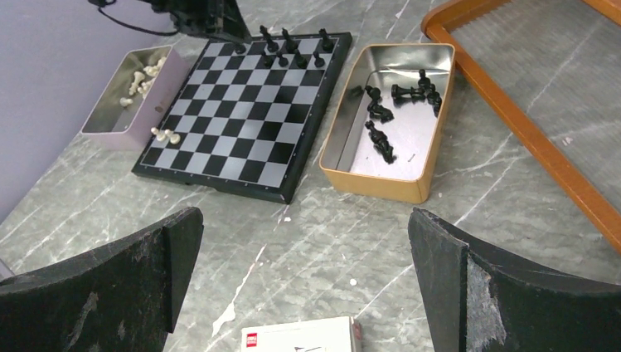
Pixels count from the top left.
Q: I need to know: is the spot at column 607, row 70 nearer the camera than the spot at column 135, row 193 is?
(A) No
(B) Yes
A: B
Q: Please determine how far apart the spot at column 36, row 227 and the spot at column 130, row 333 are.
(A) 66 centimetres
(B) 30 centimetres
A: A
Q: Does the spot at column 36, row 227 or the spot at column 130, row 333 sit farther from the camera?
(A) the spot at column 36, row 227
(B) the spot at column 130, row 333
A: A
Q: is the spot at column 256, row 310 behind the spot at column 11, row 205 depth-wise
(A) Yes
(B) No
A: B
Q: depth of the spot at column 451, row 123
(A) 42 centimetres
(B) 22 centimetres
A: A
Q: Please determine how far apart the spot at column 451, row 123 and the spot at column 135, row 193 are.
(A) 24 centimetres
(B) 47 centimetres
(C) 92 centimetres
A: B
